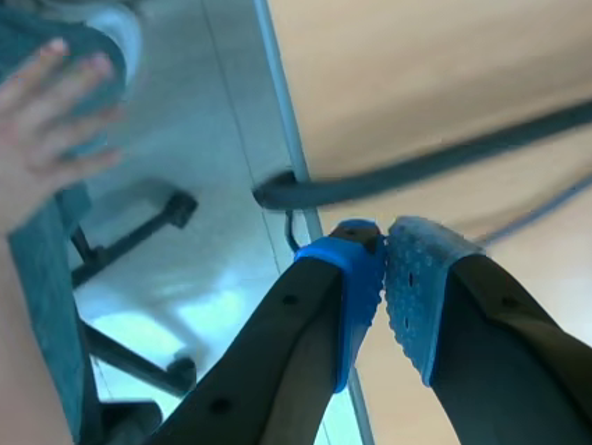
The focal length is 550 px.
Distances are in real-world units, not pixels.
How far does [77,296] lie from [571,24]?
1.125 metres

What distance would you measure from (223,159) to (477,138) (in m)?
0.816

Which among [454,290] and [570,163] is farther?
[570,163]

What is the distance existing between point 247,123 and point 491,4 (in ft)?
2.551

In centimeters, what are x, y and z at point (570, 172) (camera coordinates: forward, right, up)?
(30.7, 16.0, 2.9)

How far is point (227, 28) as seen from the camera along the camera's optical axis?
98.0 cm

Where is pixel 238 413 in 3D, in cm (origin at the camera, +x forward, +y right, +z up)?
(6.5, -0.7, -2.2)

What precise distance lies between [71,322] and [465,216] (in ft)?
1.510

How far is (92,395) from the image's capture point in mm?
695

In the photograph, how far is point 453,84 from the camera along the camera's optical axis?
11.67 inches

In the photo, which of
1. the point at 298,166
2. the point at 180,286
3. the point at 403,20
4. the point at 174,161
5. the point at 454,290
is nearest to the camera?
the point at 454,290

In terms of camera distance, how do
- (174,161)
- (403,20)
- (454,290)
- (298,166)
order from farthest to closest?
(174,161), (298,166), (403,20), (454,290)

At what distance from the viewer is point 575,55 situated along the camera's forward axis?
28.6 centimetres

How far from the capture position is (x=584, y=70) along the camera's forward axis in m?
0.289

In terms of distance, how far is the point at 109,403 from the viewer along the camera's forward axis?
0.854m

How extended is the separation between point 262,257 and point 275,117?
0.284 m

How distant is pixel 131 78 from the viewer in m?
1.025

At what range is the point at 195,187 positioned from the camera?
1086 mm

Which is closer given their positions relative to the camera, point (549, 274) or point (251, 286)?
point (549, 274)

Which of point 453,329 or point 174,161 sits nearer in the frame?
point 453,329

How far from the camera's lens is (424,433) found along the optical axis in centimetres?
37.1

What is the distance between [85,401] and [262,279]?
0.519 m

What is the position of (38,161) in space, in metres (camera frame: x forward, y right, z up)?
(0.395, -0.180, 0.043)
